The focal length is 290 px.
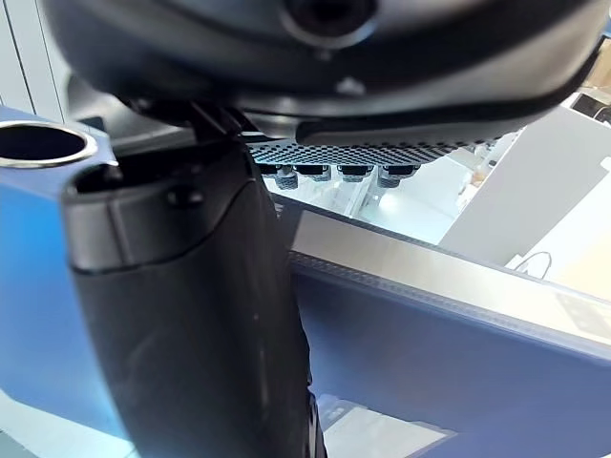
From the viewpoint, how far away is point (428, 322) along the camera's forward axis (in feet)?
0.359

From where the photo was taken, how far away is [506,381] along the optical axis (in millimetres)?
119

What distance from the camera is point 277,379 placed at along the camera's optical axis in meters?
0.069

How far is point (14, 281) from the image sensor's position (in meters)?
0.115

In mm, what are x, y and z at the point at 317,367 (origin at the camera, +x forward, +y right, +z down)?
(126, 3, 59)

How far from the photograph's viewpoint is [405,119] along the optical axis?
6.2 cm

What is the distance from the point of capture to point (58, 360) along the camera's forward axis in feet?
0.461

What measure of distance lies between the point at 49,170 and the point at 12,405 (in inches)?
6.92

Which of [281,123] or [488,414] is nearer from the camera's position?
[281,123]

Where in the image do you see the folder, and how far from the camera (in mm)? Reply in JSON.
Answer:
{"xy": [457, 363], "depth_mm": 117}

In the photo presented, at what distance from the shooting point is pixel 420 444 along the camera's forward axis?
0.475 ft

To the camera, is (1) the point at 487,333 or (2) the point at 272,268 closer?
(2) the point at 272,268

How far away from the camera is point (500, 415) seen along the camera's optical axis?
0.129m

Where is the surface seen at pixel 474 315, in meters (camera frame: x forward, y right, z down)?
(0.108, 0.061, 0.030)

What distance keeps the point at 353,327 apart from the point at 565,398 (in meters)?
0.096

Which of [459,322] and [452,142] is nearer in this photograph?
[452,142]

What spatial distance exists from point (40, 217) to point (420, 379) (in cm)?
16.0

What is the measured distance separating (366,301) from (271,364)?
0.052m
